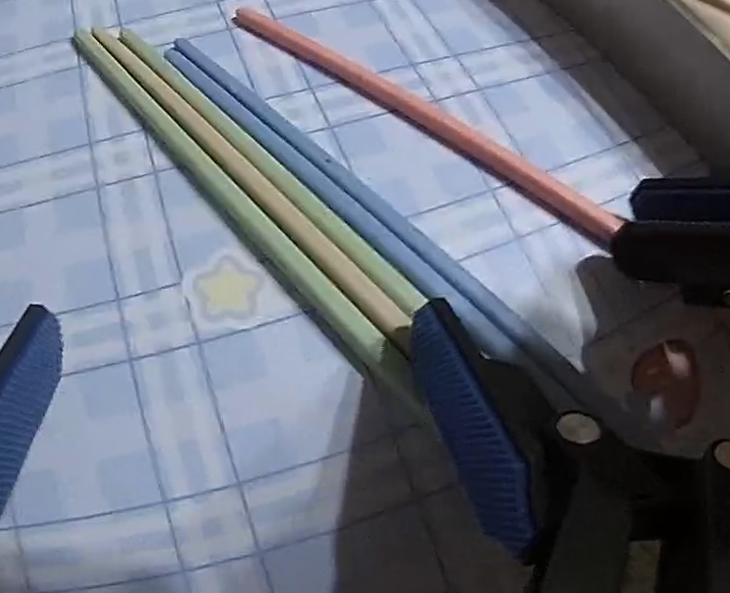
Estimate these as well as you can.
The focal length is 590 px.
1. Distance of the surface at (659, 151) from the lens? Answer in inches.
That's 6.9 in.
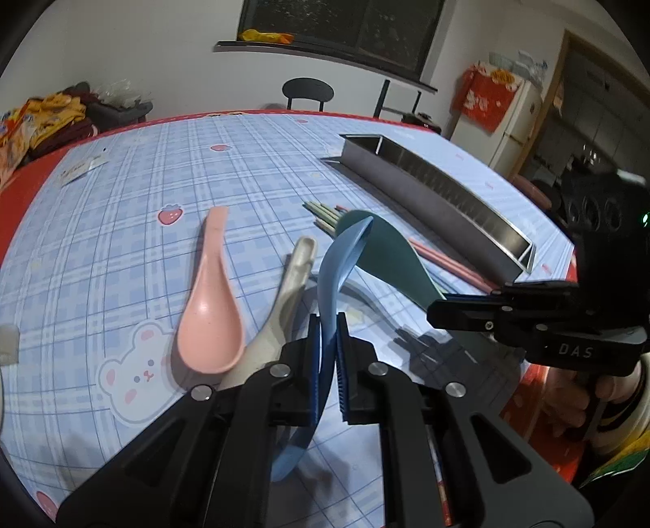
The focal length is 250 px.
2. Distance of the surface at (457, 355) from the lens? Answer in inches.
That's 6.0 in.
